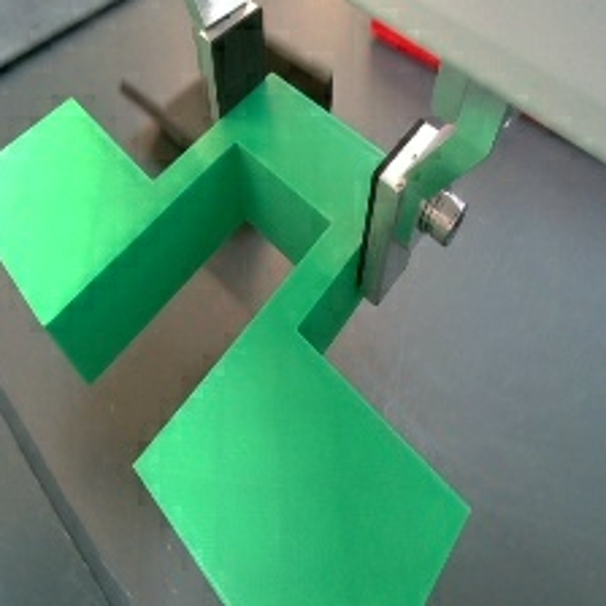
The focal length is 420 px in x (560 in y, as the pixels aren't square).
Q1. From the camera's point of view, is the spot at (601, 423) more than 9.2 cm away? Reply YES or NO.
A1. YES

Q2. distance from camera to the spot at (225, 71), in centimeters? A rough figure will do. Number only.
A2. 14

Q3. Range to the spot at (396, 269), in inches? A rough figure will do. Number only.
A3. 5

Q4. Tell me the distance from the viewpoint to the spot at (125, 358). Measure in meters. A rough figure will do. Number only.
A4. 0.23

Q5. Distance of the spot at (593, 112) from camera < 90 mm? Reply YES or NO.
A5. YES

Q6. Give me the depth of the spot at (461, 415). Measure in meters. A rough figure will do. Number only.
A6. 0.22

